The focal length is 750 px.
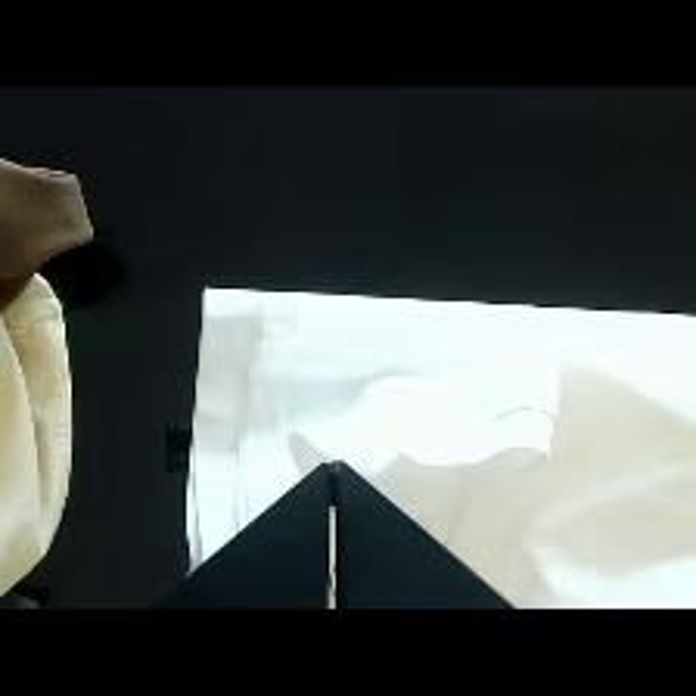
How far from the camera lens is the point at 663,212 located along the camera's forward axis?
0.430 metres

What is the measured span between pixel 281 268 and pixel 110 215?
9.6cm

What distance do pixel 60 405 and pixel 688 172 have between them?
14.59 inches

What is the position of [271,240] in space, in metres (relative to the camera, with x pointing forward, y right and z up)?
(0.410, -0.029, 0.066)

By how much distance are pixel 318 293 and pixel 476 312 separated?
0.086m

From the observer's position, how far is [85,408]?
397 millimetres

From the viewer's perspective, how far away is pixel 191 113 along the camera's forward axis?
0.411 metres

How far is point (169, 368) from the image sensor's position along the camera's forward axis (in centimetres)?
40.2

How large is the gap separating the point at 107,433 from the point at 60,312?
7.1 centimetres

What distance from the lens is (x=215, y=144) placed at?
16.20 inches

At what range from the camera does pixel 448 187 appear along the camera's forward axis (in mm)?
420

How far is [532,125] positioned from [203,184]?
19.0cm

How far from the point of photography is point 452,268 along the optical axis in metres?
0.417

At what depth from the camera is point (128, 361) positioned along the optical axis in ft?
1.312

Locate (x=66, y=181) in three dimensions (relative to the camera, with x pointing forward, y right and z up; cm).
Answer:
(30.5, -10.5, 7.3)

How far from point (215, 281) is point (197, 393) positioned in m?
0.062

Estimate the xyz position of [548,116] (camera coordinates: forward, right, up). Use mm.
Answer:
(426, 128, 139)

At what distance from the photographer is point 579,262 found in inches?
16.70
